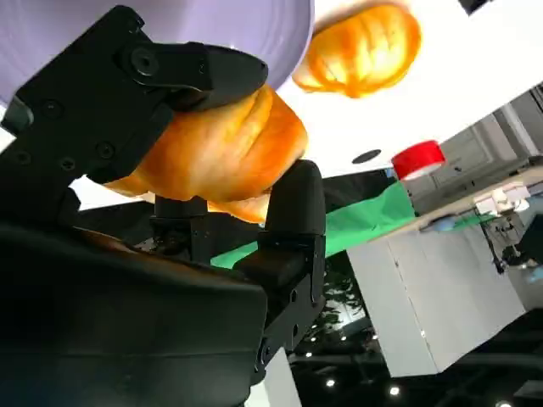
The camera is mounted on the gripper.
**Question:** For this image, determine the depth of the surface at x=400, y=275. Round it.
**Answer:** 222 cm

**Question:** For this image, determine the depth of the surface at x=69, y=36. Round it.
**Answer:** 19 cm

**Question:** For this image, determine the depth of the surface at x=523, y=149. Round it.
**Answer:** 131 cm

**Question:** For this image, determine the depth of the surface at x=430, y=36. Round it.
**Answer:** 30 cm

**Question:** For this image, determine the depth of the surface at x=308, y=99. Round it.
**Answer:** 34 cm

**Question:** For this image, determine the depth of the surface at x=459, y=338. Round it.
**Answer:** 219 cm

